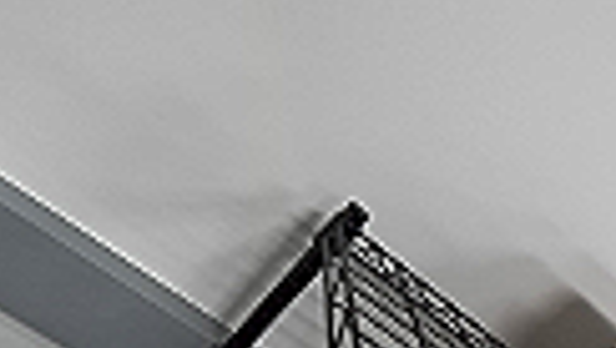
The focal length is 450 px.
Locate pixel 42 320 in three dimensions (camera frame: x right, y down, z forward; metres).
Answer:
(-0.325, 0.180, 0.544)

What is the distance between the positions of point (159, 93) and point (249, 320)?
0.887 ft

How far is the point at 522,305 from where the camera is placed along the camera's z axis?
1.892 feet

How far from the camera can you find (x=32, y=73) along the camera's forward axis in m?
0.490

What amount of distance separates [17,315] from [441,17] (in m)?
0.596

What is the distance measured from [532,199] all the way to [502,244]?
66 millimetres

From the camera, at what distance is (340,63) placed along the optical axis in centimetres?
48.0

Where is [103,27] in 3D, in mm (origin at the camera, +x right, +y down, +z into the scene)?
(-207, -147, 471)

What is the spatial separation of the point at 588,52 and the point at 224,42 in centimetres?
38.2

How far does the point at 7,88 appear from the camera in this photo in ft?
1.618

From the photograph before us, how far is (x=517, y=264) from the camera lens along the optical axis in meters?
0.561

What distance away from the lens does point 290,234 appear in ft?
1.797

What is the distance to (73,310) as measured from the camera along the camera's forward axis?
0.540 m

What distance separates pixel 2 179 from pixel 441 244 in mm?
517

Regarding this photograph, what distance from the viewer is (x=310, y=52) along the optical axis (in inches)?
18.75

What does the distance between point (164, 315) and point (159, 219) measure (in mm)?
117

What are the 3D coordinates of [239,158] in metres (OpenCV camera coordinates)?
(-0.077, -0.017, 0.519)

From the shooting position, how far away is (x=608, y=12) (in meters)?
0.475
